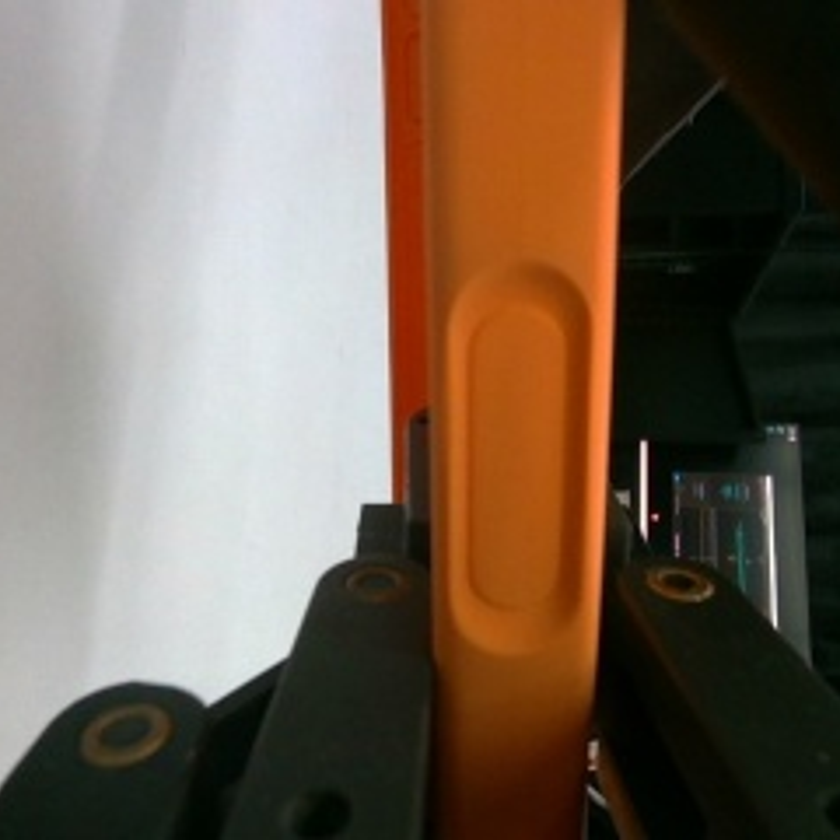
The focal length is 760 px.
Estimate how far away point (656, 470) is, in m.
1.69
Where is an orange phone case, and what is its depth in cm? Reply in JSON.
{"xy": [523, 57], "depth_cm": 4.6}
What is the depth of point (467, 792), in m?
0.06
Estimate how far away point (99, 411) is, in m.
0.18
